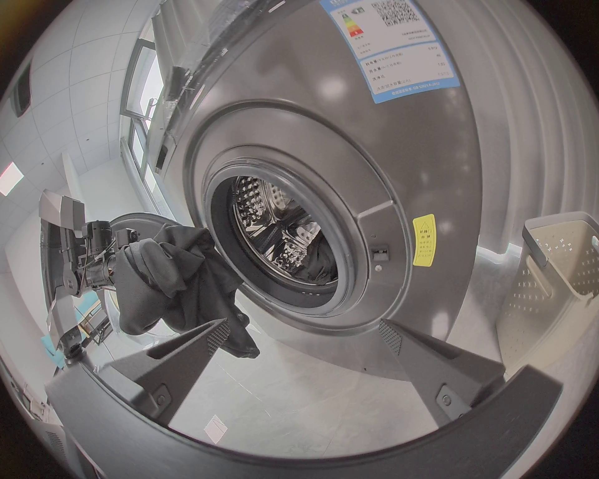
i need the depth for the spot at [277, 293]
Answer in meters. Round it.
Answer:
0.38
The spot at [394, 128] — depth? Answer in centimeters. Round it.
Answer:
9
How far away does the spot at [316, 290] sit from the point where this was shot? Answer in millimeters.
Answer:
355
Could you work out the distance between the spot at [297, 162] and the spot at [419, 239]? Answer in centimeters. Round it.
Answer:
14
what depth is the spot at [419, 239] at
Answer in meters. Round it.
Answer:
0.13
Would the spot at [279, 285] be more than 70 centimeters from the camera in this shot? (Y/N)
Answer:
N
